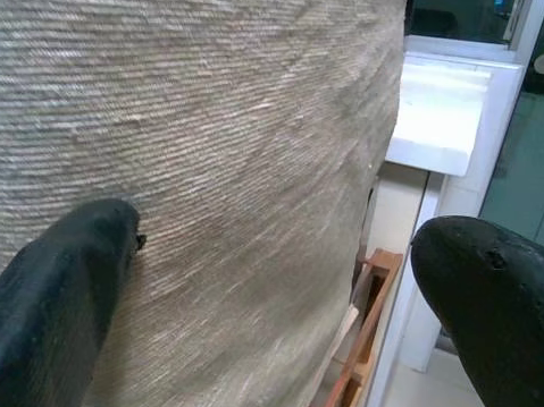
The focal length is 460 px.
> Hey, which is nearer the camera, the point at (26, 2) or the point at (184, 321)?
the point at (26, 2)
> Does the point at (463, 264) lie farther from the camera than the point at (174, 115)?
no
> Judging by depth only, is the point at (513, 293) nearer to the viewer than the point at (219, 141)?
yes
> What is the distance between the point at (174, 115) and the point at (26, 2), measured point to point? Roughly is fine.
0.04 m
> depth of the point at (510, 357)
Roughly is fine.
0.08 m
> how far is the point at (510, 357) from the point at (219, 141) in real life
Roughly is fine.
0.09 m
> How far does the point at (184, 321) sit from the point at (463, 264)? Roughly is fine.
0.10 m
